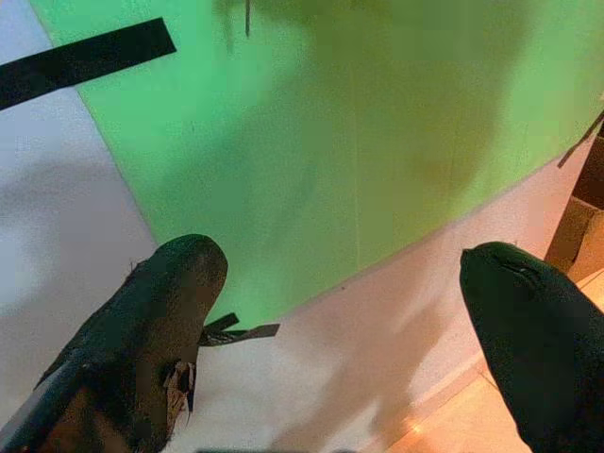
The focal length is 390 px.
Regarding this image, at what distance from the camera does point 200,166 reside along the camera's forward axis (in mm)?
263

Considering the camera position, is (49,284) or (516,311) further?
(49,284)

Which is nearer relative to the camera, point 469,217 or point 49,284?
point 49,284

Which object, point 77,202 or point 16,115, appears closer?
point 16,115

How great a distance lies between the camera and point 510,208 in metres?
0.553

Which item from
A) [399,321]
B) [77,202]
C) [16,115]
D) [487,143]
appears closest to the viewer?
[16,115]

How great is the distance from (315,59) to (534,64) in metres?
0.269

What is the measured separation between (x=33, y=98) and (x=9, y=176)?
0.153ft

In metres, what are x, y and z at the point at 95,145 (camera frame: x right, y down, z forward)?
(-0.122, -0.046, 0.222)

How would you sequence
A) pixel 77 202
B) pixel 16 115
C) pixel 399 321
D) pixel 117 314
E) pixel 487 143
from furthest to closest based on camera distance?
pixel 399 321 → pixel 487 143 → pixel 77 202 → pixel 16 115 → pixel 117 314

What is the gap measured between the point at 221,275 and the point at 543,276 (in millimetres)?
74

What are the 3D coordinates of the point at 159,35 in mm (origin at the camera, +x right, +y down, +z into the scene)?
(-79, -103, 207)

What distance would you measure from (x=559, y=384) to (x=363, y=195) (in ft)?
1.003

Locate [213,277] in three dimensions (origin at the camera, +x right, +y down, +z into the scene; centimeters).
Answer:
(-2.3, 1.3, 9.6)

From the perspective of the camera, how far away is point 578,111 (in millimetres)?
494

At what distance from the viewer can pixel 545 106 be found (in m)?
0.446

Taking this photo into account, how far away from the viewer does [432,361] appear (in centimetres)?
80.9

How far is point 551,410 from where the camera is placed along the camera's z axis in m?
0.067

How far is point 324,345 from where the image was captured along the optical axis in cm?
49.8

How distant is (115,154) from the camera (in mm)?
231

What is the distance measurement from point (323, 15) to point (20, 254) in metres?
0.242

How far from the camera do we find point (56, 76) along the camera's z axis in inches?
7.66

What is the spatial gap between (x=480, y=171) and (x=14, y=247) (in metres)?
0.448
